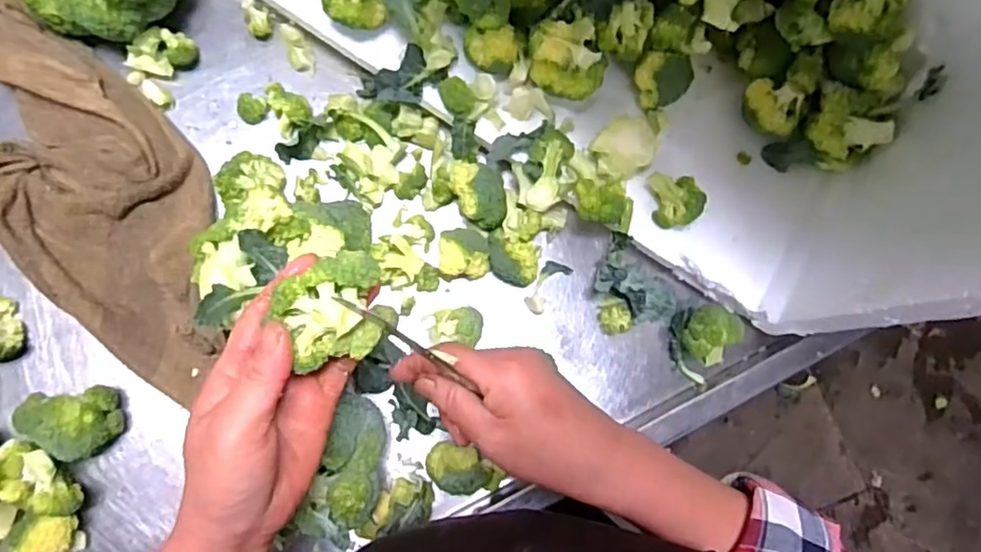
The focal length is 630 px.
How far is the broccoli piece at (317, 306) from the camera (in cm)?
32.6
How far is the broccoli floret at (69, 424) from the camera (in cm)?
45.1
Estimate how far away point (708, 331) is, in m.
0.513
